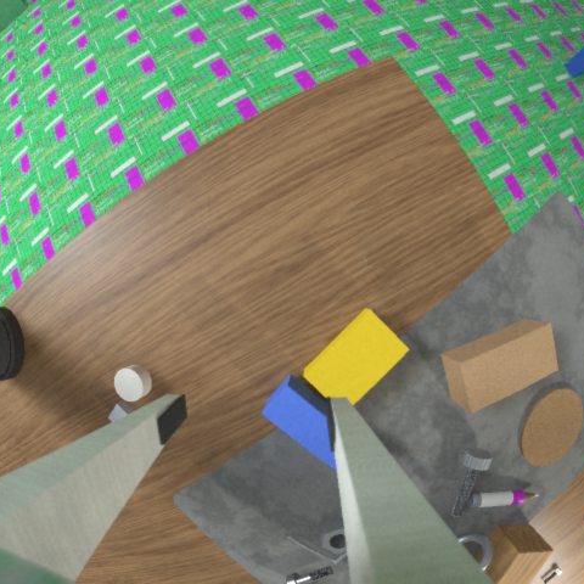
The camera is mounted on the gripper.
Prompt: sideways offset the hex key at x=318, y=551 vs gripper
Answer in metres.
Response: Right by 0.038 m

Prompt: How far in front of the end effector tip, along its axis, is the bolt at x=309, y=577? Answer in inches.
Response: 4.3 in

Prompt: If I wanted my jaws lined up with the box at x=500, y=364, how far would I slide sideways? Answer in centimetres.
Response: Right by 18.2 cm

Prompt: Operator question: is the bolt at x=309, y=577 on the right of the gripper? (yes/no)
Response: Yes

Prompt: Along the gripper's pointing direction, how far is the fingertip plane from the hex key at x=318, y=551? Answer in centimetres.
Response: 12.4 cm

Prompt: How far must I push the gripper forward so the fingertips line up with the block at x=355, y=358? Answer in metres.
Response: 0.112 m

